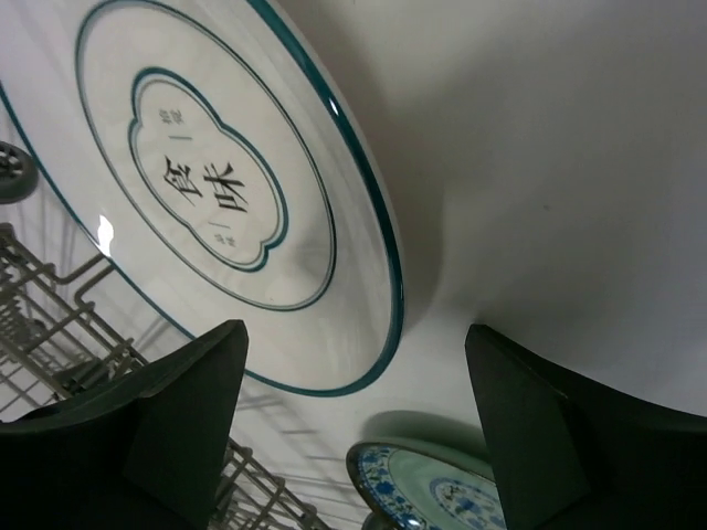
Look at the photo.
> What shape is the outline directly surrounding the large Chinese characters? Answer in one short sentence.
It is a rounded, scalloped shape with lobes, like a flower or cloud.
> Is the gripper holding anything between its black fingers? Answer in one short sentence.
No, the gripper's fingers are open with nothing held between them.
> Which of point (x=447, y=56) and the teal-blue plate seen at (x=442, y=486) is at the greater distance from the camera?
The teal-blue plate seen at (x=442, y=486) is further away.
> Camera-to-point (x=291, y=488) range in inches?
Roughly 16.2 in from the viewpoint.
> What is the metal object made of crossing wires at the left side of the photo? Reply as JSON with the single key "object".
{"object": "wire rack"}
